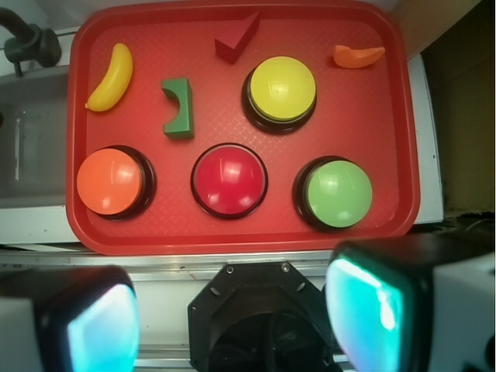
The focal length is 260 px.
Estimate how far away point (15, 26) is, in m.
0.25
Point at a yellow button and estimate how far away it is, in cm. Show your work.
Location: (283, 88)
Edge pixels: (246, 90), (315, 90)
Size in the image = 315 - 246 = 69 px
True size ≈ 7.7 cm
Depth = focal length × true size / size in the image = 260 × 7.7 / 69 = 29.0 cm
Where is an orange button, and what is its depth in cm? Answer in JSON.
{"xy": [111, 180], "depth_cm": 27.4}
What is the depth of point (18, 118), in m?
0.32
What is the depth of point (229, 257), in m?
0.30
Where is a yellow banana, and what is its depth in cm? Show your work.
Location: (111, 76)
Edge pixels: (98, 111), (129, 49)
Size in the image = √((129 - 98)² + (111 - 49)²) = 69 px
True size ≈ 8.6 cm
Depth = focal length × true size / size in the image = 260 × 8.6 / 69 = 32.4 cm
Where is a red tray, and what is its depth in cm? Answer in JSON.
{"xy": [233, 236], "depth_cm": 30.7}
